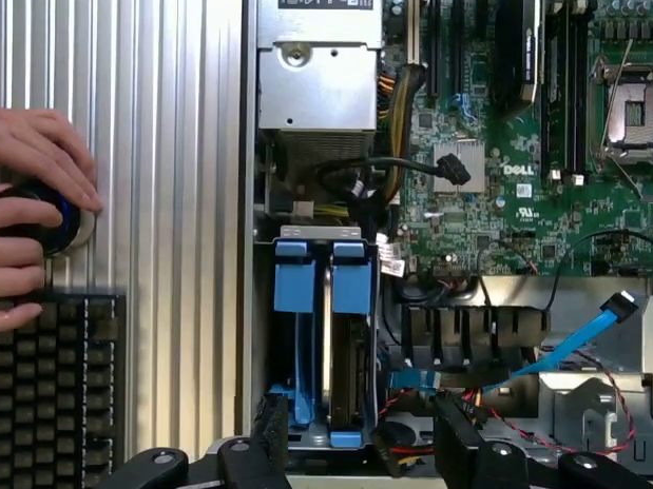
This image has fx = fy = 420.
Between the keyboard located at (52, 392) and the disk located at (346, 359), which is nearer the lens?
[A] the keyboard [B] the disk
B
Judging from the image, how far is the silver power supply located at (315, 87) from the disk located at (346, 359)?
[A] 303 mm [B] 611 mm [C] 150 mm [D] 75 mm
C
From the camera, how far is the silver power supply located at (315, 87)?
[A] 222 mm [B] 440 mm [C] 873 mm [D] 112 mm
A
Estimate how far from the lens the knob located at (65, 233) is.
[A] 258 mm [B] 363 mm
B
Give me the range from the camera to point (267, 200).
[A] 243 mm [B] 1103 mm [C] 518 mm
A
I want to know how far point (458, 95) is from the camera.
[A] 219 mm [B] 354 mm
B
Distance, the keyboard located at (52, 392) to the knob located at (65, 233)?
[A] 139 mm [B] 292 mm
A
